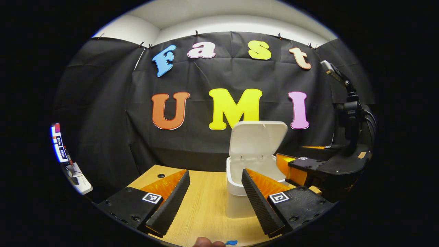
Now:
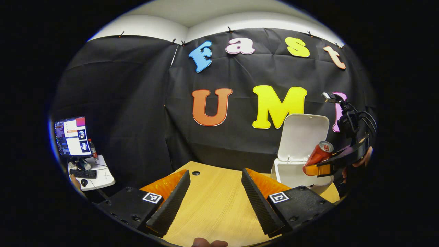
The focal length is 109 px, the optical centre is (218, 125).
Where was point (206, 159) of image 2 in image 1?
[168, 162]
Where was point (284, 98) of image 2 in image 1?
[238, 100]
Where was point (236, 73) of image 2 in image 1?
[193, 77]
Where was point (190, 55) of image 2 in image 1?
[154, 59]
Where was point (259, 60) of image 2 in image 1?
[218, 64]
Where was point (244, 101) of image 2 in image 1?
[201, 104]
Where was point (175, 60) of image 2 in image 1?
[139, 64]
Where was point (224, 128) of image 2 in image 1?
[182, 131]
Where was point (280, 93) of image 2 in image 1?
[235, 95]
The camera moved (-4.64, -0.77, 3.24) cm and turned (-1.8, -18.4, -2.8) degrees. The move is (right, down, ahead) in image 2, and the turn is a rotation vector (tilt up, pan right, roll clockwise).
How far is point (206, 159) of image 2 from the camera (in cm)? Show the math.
Match in image 1: (168, 162)
Lens distortion: too large to triangulate
Estimated depth ≈ 74.5 cm
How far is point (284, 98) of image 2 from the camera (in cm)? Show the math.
Match in image 1: (238, 100)
Lens distortion: too large to triangulate
Estimated depth ≈ 54.0 cm
